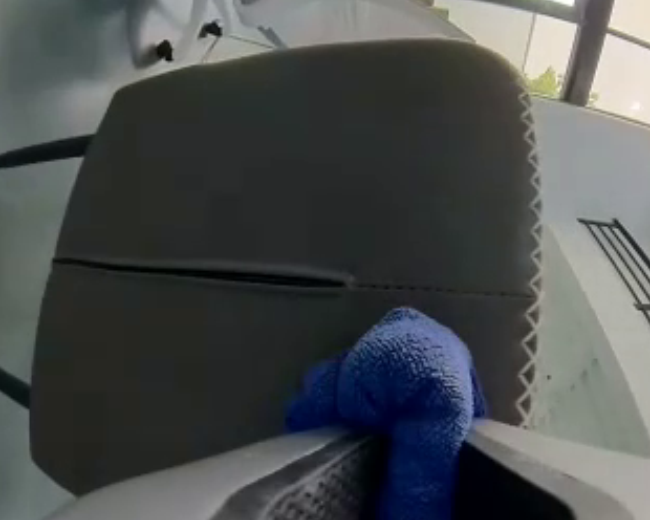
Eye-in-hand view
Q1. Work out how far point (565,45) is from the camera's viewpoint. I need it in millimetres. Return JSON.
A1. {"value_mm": 2354}

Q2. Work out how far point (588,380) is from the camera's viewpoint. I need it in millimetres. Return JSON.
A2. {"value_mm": 2043}

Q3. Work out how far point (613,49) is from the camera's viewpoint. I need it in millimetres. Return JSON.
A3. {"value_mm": 2123}

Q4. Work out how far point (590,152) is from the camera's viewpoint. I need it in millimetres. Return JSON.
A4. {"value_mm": 2657}

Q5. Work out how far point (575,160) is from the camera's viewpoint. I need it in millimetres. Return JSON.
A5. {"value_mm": 2774}

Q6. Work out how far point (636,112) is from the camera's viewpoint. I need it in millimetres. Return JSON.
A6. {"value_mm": 2357}

